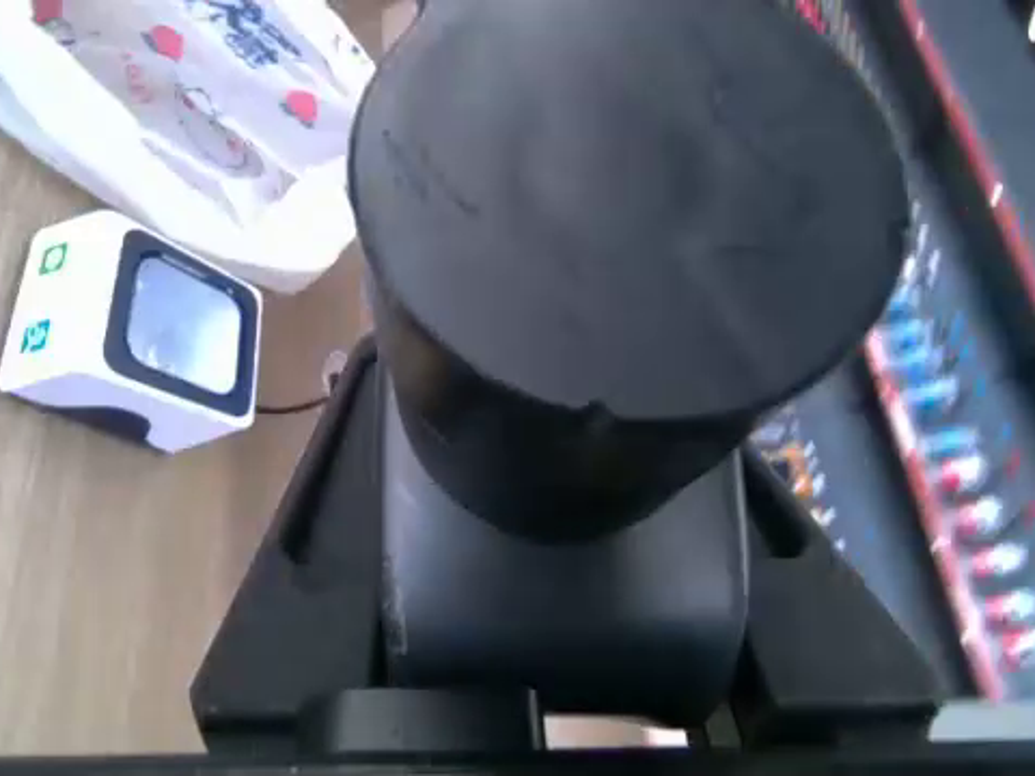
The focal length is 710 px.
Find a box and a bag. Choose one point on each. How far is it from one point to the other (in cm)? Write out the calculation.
Box: at (132, 341), depth ≈ 35.3 cm
Bag: at (180, 100), depth ≈ 51.2 cm
Offset in the image plane ≈ 19.1 cm
Depth offset = 51.2 - 35.3 = 15.9 cm
Straight-line distance = √(offset in the image plane² + depth offset²) = √(19.1² + 15.9²) = 24.9 cm
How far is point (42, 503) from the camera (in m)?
0.350
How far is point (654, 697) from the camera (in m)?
0.072
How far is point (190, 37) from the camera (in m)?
0.491
